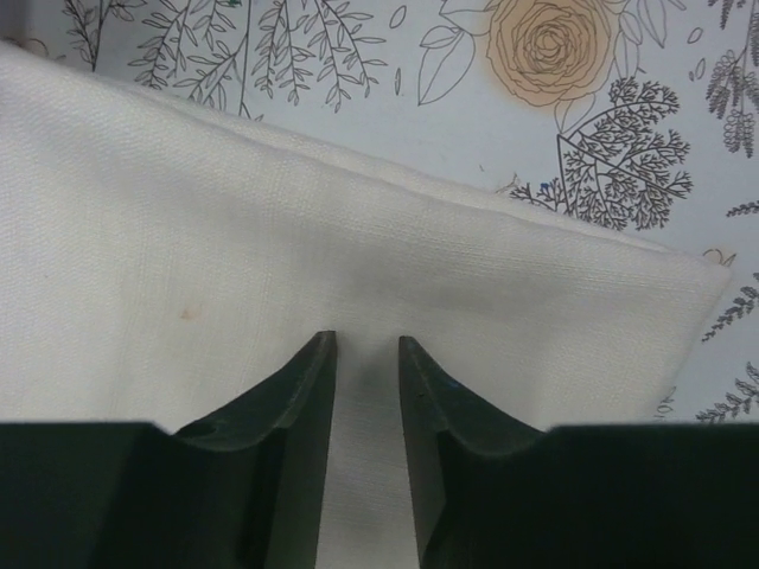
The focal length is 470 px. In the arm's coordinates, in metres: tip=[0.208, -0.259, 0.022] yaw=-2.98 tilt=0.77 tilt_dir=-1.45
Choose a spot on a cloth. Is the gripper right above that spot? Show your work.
Cloth: pixel (183, 240)
Going straight down, the gripper lands at: (365, 343)
Gap right in the image: about -0.057 m
Gap up in the image: about 0.033 m
Image right, in the arm's axes = (cos(yaw), sin(yaw)) = (cos(-2.98), sin(-2.98)) = (-0.987, -0.161)
Image up, in the arm's axes = (-sin(yaw), cos(yaw)) = (0.161, -0.987)
Move = gap right * image right + gap up * image up = -0.057 * (-0.987, -0.161) + 0.033 * (0.161, -0.987) = (0.062, -0.023) m
Goal = tip + move = (0.208, -0.259) + (0.062, -0.023) = (0.270, -0.282) m
Length of the move = sqrt(0.062^2 + (-0.023)^2) = 0.066 m
Lined up (within 0.02 m)? 0.066 >= 0.02, so no
